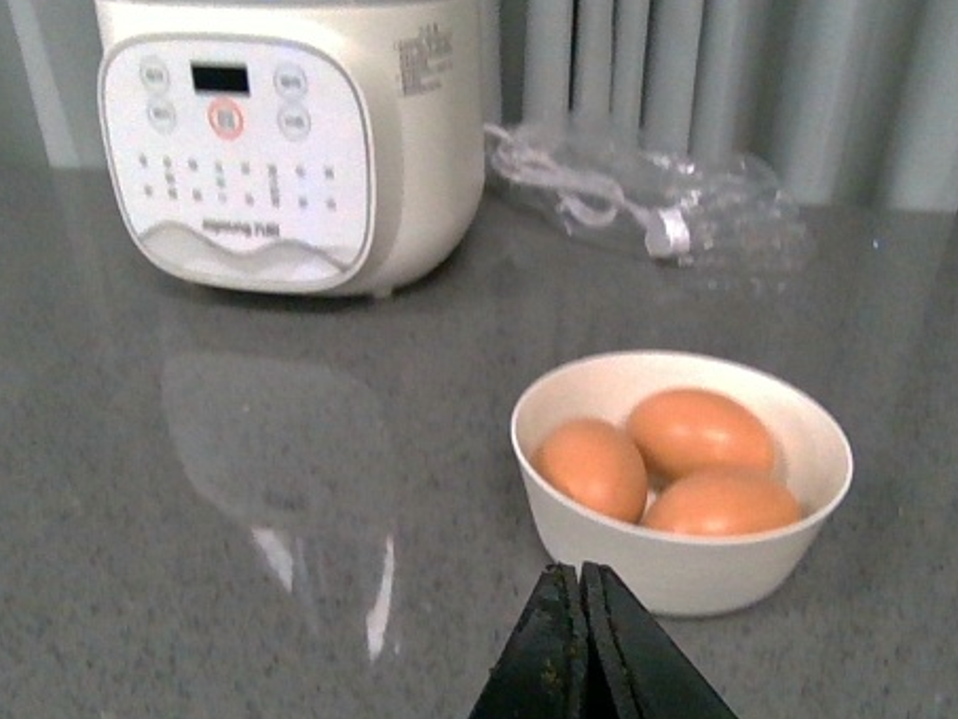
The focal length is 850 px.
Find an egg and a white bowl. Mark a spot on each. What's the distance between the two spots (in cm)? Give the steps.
Egg: at (586, 457), depth ≈ 29.4 cm
White bowl: at (677, 574), depth ≈ 26.2 cm
Offset across the image ≈ 4.2 cm
Depth offset = 29.4 - 26.2 = 3.2 cm
Total distance = √(offset across the image² + depth offset²) = √(4.2² + 3.2²) = 5.3 cm
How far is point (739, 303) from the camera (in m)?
0.510
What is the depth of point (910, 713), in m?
0.252
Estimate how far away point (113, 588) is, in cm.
29.5
